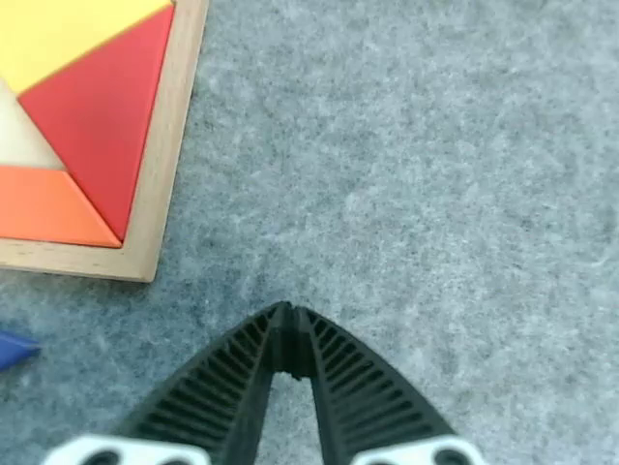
Question: From the red triangle at <98, 108>, how far is the surface at <476, 407>?
A: 16.6 cm
B: 34.7 cm
Answer: A: 16.6 cm

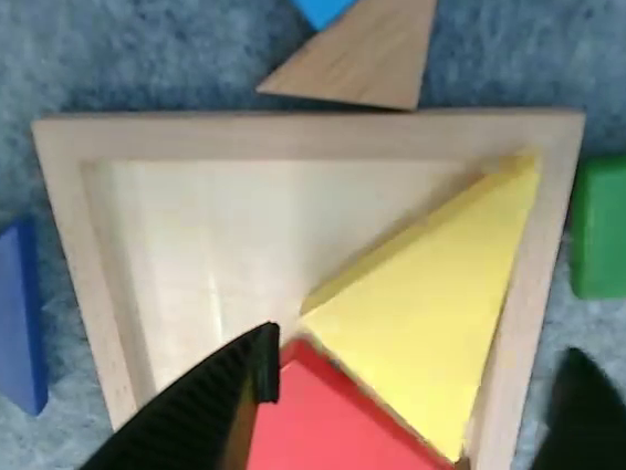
Question: From the wooden triangle at <365, 56>, how far is the square wooden tray at <65, 231>?
A: 53.4 cm
B: 28.7 cm
C: 8.3 cm
D: 15.4 cm
Answer: C: 8.3 cm

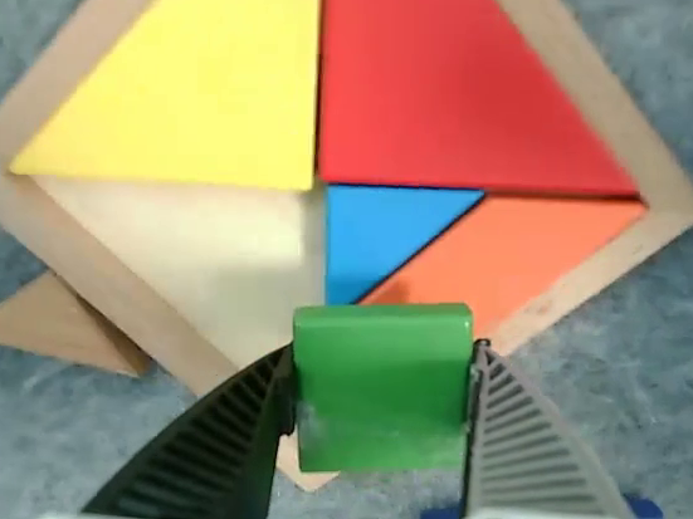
Question: From the square wooden tray at <50, 88>, how far is the light brown triangle at <57, 324>?
A: 8.4 cm
B: 5.8 cm
Answer: B: 5.8 cm

